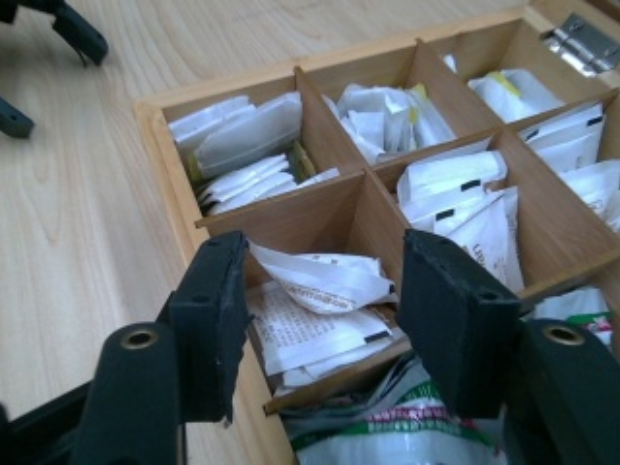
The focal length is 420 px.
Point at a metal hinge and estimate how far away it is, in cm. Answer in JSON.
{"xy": [589, 51], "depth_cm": 21.8}
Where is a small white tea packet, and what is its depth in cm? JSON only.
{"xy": [510, 90], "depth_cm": 23.7}
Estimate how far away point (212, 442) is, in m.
0.18
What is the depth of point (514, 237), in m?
0.19
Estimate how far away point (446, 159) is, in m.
0.18
